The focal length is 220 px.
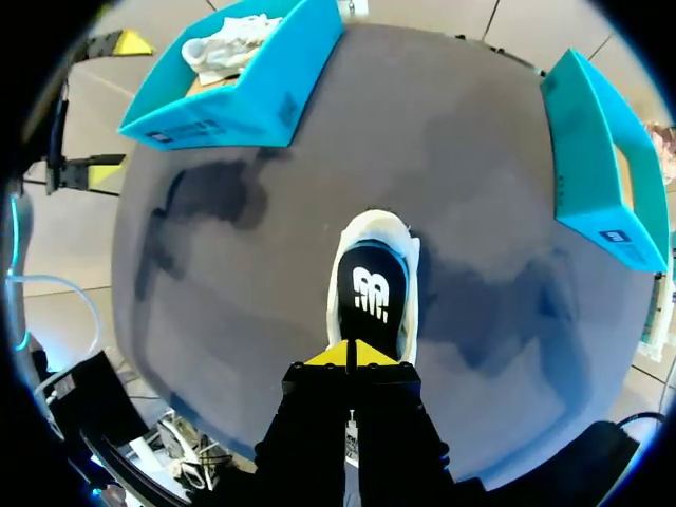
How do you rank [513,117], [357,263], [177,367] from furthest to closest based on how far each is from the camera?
[177,367]
[513,117]
[357,263]

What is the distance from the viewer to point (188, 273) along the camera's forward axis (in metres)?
0.31

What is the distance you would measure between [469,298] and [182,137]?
50.5 cm

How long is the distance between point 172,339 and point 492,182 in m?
0.62

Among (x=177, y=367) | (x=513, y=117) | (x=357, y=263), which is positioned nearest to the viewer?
(x=357, y=263)

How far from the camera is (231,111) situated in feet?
0.58

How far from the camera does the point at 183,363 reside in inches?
12.56

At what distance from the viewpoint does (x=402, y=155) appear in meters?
0.26

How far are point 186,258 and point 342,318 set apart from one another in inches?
12.04

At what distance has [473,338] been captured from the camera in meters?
0.25

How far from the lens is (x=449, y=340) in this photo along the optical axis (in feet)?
0.84

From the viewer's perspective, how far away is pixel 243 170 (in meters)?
0.29

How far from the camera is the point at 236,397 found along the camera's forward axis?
30.2 centimetres

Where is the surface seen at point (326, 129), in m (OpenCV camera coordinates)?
(-0.036, -0.180, 0.268)

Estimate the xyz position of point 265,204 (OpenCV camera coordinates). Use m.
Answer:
(-0.120, -0.076, 0.282)

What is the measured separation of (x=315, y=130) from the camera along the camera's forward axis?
0.27 m

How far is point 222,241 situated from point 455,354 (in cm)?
37.0

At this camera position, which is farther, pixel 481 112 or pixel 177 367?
pixel 177 367

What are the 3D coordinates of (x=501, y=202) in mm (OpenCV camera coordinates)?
(197, -76, 242)

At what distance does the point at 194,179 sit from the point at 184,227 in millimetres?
88

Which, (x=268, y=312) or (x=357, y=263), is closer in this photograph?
(x=357, y=263)

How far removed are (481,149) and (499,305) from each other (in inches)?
8.42
